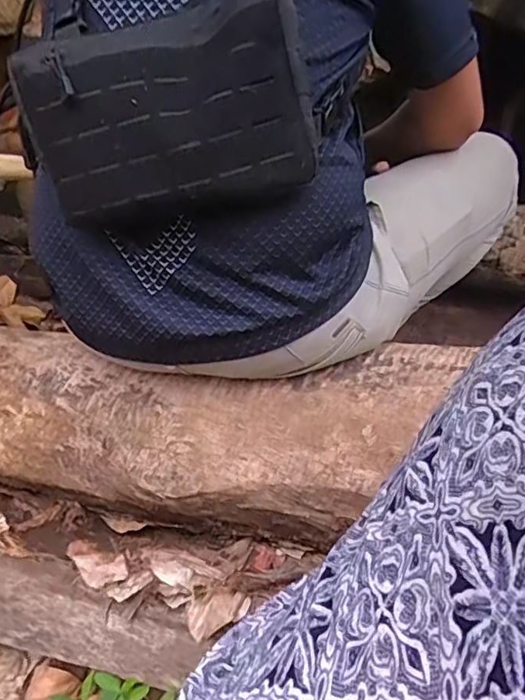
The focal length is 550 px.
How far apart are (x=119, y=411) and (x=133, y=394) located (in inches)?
1.05

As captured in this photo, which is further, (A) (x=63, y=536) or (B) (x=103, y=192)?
(A) (x=63, y=536)

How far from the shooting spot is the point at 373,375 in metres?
0.647

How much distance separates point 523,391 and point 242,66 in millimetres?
403

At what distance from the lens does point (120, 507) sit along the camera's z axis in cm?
69.9

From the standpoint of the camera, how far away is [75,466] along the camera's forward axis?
0.694 metres

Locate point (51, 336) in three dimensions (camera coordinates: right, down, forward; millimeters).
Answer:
(-300, -18, 795)

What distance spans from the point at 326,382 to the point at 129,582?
319mm

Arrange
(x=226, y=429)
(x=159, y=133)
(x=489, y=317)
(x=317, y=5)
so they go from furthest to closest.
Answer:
(x=489, y=317)
(x=226, y=429)
(x=317, y=5)
(x=159, y=133)

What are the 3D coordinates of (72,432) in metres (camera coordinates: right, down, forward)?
(-0.235, 0.102, 0.689)

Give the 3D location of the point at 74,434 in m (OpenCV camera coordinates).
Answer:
(-0.232, 0.105, 0.687)

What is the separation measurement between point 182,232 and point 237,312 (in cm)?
9.5

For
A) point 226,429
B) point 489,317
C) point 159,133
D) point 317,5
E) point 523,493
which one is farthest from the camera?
point 489,317

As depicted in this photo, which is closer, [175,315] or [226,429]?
[175,315]

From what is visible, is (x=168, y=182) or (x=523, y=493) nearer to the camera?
(x=523, y=493)

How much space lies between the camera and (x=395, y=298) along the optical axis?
2.072 feet

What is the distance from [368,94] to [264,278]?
2.912ft

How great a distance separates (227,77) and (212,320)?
222mm

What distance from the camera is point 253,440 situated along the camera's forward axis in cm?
62.0

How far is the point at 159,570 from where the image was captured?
2.072 feet

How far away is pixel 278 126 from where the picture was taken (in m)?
0.458

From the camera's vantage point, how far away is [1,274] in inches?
48.72

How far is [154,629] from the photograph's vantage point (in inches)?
25.09
